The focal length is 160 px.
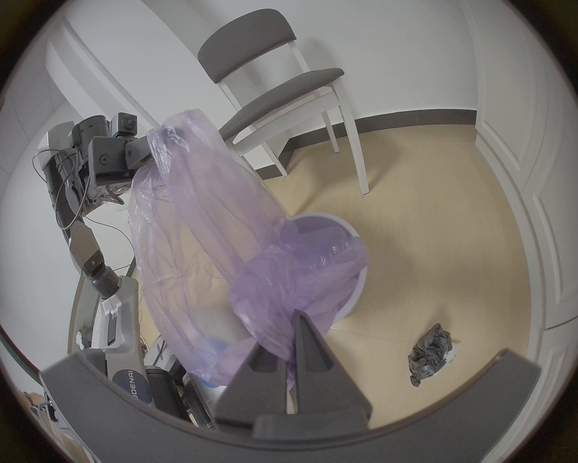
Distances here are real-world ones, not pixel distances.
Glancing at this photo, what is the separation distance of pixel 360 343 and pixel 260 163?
0.955 m

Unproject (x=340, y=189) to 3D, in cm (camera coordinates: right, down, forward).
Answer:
(22.4, -18.3, 64.0)

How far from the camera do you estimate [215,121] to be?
67.7 centimetres

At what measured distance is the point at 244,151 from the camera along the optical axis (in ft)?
1.344

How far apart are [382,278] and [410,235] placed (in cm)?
16.3

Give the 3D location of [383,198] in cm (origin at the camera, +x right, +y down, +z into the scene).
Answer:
(35.0, -12.5, 51.7)

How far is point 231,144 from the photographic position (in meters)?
0.388

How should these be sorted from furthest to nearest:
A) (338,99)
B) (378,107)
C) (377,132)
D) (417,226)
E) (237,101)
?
(377,132), (378,107), (237,101), (417,226), (338,99)

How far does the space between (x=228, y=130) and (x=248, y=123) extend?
0.059 m

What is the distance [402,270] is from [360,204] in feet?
0.922

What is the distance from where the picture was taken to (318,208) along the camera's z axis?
2.125 ft

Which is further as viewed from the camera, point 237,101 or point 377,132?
point 377,132

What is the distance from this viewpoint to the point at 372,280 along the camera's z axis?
15.93 inches

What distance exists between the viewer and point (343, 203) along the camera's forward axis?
1.956 ft

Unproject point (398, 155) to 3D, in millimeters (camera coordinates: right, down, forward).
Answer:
(497, -344, 573)

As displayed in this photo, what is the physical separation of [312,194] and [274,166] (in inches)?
12.71

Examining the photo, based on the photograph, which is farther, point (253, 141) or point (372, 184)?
point (372, 184)

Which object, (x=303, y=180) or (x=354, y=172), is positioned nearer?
(x=354, y=172)

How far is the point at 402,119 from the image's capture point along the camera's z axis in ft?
2.010

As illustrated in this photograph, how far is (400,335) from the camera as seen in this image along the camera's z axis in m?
0.293

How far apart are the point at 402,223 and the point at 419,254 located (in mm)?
116

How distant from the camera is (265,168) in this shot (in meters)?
0.903

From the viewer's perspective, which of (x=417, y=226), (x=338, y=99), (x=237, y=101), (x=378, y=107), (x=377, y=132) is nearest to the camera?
(x=338, y=99)
